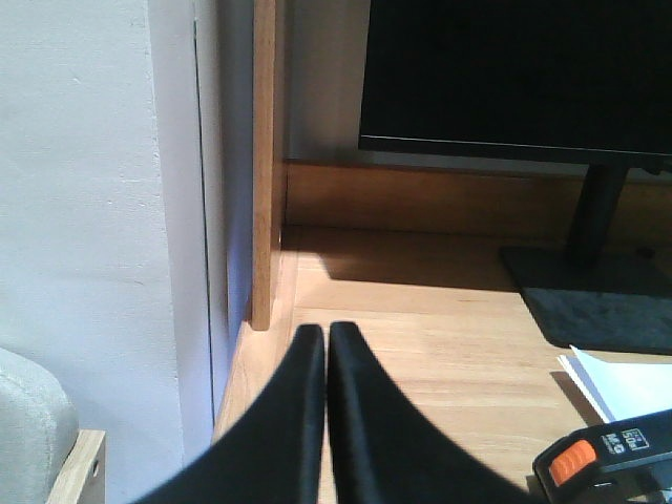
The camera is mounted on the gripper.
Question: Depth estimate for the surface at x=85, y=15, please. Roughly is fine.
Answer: ~34 centimetres

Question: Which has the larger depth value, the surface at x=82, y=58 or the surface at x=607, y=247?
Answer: the surface at x=607, y=247

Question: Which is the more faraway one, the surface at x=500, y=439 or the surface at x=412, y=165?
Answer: the surface at x=412, y=165

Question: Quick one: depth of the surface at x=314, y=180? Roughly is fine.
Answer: ~63 centimetres

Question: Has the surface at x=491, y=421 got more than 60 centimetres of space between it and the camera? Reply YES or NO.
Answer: NO

